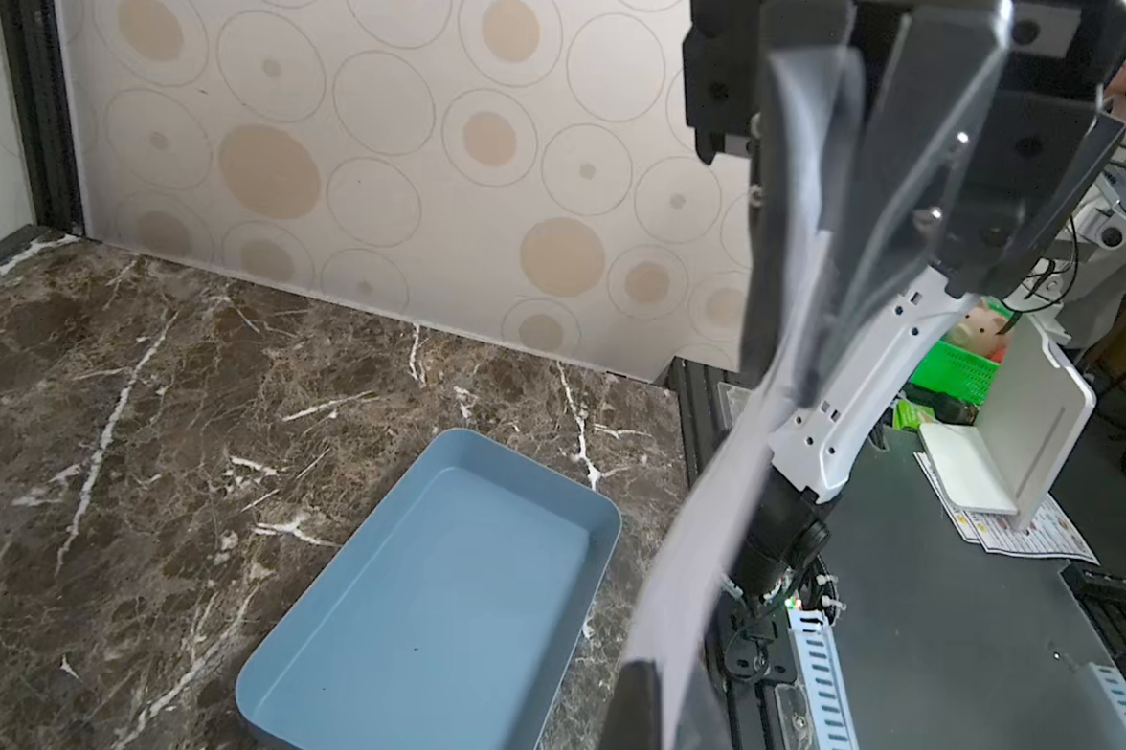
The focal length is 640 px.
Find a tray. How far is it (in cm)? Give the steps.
Pixel: (402, 675)
Endpoints: (326, 567), (559, 685)
Apparent span = √((559 − 326)² + (685 − 567)²) = 261 px
Physical span ≈ 19.2 cm
Depth = focal length × physical span ÷ apparent span = 640 × 19.2 ÷ 261 = 47.1 cm
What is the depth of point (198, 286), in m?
0.677
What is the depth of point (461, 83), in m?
0.676
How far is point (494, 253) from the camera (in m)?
0.777
